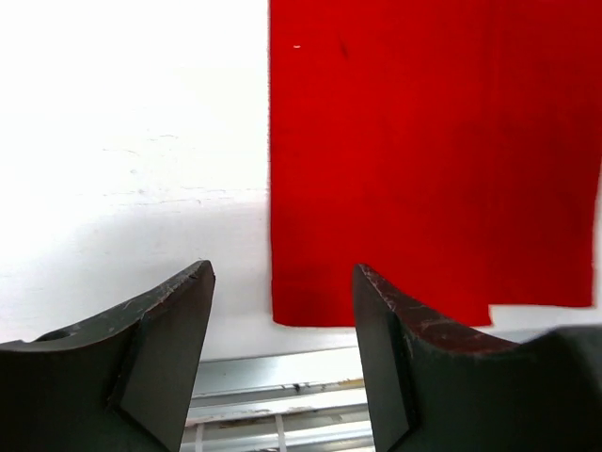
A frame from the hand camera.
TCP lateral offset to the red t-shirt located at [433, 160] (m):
0.081 right
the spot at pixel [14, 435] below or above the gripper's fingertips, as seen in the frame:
below
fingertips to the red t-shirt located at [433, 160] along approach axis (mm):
76
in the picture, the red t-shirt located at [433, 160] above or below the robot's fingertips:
above
